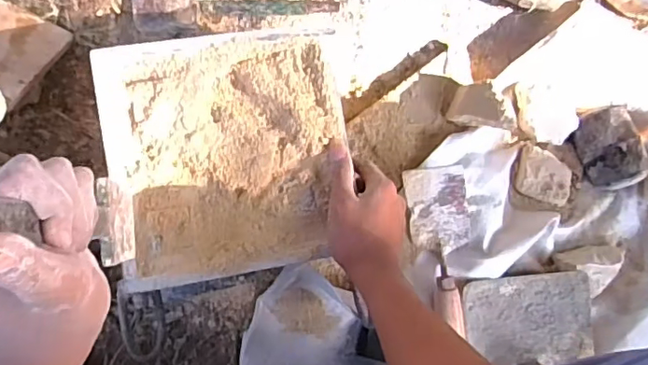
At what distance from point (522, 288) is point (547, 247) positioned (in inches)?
2.63

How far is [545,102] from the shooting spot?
705mm

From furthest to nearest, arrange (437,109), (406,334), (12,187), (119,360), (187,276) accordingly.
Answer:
(437,109) → (119,360) → (187,276) → (406,334) → (12,187)

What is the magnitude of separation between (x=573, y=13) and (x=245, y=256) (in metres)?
0.517

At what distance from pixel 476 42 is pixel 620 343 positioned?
1.365 ft

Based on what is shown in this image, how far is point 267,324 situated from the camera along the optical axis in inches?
25.29

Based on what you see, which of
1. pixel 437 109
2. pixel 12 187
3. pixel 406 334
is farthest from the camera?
pixel 437 109

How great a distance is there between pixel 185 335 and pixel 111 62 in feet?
1.035

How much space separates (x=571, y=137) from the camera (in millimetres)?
736

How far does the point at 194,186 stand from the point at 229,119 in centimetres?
7.1

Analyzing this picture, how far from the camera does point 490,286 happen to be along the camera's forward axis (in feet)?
2.232

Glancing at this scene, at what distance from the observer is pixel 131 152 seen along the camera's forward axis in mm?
511

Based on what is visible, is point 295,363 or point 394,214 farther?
point 295,363

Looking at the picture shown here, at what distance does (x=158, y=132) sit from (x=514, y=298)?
1.521 ft

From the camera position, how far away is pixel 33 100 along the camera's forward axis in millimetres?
625

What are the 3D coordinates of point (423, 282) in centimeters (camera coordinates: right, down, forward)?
(11.8, 11.9, 66.9)

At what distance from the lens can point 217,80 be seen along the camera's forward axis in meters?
0.531

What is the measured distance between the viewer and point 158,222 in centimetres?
50.8

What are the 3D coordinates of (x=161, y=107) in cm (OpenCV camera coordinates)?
(-15.2, -7.0, 51.5)

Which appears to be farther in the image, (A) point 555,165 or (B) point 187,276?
(A) point 555,165

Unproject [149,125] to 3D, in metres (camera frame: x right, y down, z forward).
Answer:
(-0.162, -0.053, 0.515)

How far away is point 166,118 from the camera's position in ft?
1.693

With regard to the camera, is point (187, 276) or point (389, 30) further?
point (389, 30)
